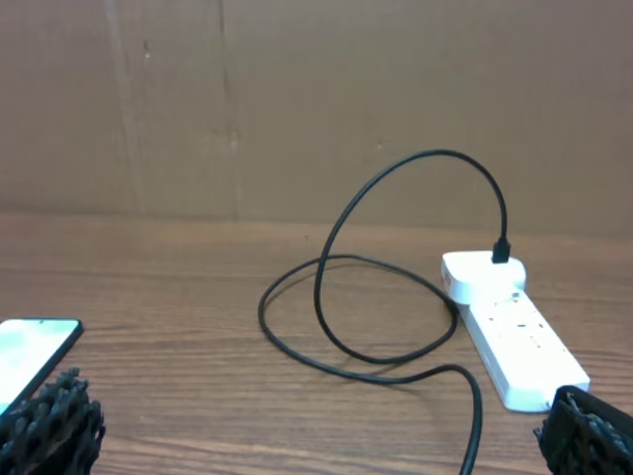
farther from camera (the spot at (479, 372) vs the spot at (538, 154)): the spot at (538, 154)
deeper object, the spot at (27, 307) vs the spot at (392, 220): the spot at (392, 220)
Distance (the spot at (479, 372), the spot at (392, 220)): 29.6 centimetres
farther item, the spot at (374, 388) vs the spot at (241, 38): the spot at (241, 38)
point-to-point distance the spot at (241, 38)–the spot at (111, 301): 33.6 centimetres
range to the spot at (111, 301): 46.2 centimetres
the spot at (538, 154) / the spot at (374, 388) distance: 38.8 centimetres
